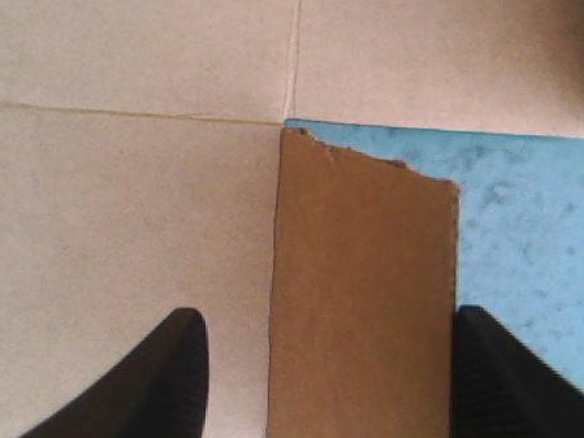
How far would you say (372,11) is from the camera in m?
0.19

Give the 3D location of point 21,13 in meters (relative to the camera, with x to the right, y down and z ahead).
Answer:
(-0.072, -0.055, 0.174)

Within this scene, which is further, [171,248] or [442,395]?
[171,248]

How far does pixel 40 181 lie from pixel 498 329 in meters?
0.13

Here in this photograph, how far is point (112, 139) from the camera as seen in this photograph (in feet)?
0.59

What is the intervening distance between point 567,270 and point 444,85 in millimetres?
76

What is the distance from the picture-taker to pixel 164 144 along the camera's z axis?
7.24 inches

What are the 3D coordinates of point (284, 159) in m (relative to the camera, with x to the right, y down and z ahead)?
(-0.002, -0.017, 0.187)

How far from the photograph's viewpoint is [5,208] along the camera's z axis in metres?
0.18

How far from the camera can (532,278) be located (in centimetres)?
21.2

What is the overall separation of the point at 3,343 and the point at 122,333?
0.03 metres

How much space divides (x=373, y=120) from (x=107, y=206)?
0.08m

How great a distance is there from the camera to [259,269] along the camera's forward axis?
7.66 inches

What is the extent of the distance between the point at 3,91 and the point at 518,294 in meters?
0.17

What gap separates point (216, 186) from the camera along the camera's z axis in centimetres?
18.8

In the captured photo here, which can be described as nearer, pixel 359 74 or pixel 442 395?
pixel 442 395

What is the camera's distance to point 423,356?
0.12 metres

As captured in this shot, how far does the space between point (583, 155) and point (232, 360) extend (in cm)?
13.1

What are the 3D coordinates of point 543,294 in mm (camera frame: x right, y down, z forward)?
(83, 25, 213)

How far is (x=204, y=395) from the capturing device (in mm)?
120

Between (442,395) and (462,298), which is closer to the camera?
(442,395)
